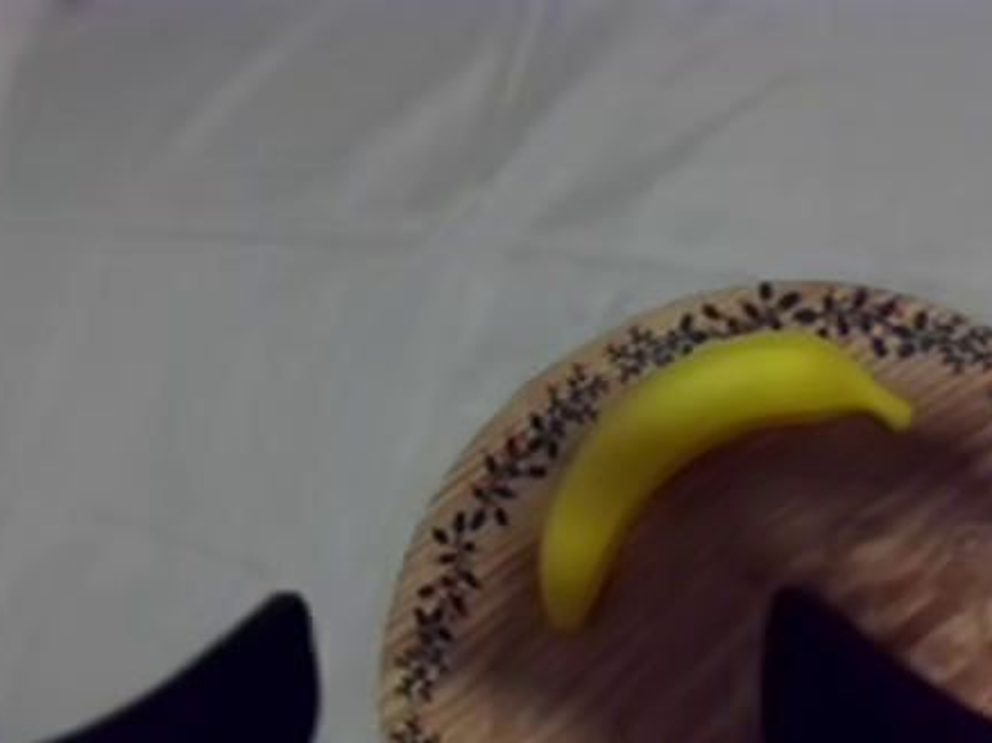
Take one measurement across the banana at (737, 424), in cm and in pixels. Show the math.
Real span ≈ 12.6 cm
Edges: (540, 544), (848, 358)
Apparent span = √((848 − 540)² + (544 − 358)²) = 360 px
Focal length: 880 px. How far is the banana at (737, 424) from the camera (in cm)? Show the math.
Depth = focal length × real span ÷ apparent span = 880 × 12.6 ÷ 360 = 30.8 cm
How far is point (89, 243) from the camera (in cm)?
47.9
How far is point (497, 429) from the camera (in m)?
0.349
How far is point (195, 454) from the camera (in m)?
0.407
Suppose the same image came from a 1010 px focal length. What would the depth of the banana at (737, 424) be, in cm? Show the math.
Depth = focal length × real span ÷ apparent span = 1010 × 12.6 ÷ 360 = 35.4 cm
